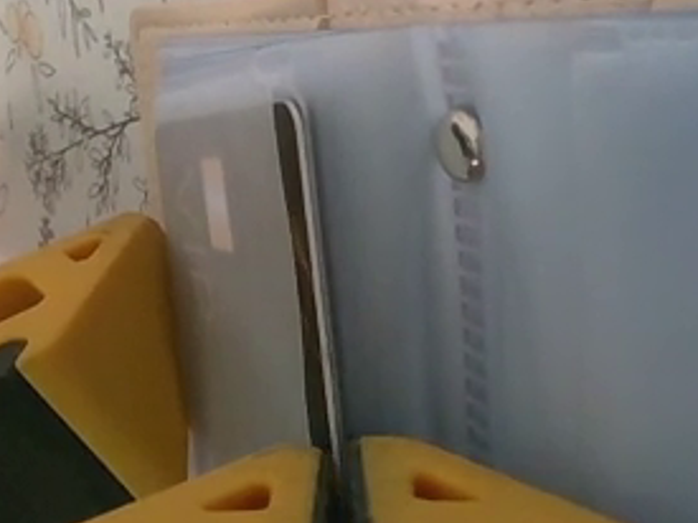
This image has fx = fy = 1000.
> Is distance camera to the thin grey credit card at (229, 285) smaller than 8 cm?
No.
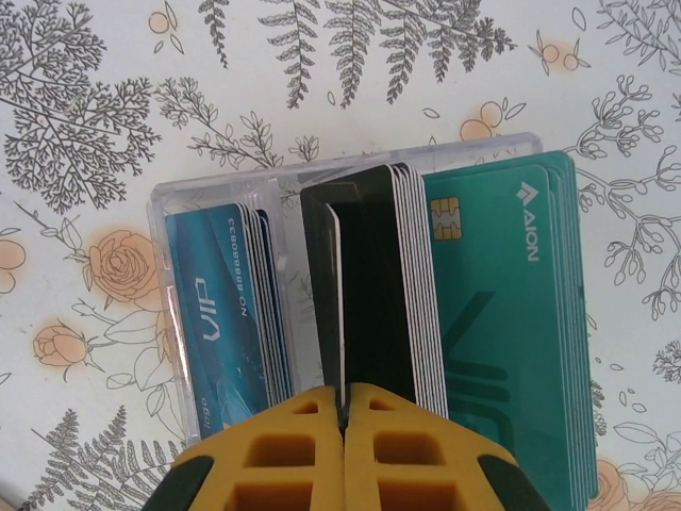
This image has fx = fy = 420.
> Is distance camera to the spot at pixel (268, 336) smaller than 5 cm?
No.
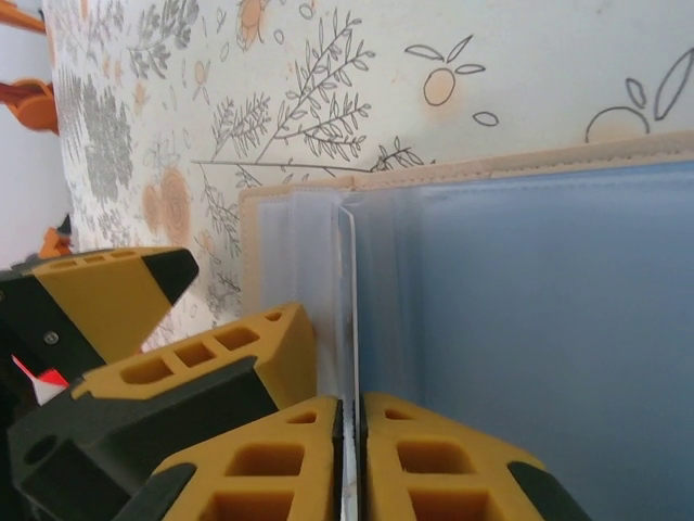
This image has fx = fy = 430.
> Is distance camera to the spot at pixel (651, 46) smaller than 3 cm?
No.
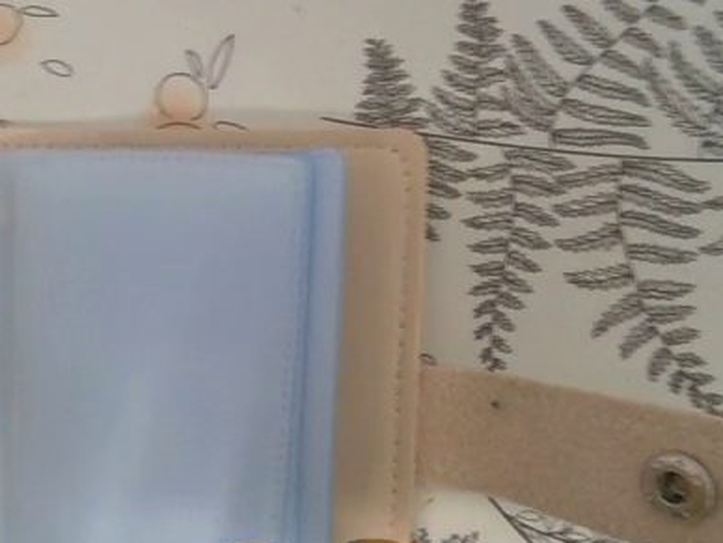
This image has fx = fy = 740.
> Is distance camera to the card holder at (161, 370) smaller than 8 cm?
No.
